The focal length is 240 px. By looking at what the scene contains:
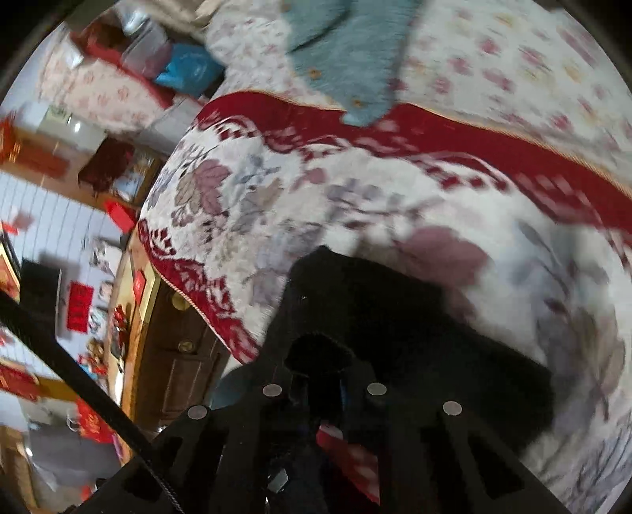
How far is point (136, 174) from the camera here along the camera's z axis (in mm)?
1037

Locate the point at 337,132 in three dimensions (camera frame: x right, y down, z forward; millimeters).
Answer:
(36, -271, 387)

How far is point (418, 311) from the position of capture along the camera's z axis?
201mm

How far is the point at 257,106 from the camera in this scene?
0.444 meters

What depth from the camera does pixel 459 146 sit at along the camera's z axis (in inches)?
9.87

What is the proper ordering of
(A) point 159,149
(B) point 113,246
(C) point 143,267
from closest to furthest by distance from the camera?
1. (C) point 143,267
2. (A) point 159,149
3. (B) point 113,246

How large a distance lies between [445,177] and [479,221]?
72 mm

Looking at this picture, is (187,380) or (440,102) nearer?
(440,102)

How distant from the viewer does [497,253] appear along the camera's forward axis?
0.619 feet

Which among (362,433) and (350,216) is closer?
(362,433)

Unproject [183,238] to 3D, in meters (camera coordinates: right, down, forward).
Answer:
(-0.299, -0.094, 0.479)

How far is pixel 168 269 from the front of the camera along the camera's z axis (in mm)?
497

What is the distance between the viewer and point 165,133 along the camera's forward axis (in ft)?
3.416

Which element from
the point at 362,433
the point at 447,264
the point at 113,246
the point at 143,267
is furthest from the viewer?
the point at 113,246

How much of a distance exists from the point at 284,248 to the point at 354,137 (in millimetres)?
225

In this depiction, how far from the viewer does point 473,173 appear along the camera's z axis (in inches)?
8.91

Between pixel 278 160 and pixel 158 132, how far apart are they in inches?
47.70

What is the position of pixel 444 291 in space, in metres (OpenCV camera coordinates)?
(0.119, 0.010, 0.208)

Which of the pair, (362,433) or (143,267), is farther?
(143,267)

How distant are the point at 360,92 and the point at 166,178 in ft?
1.754

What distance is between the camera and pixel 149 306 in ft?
2.152

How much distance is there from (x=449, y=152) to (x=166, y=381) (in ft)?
3.671

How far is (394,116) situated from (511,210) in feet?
0.750
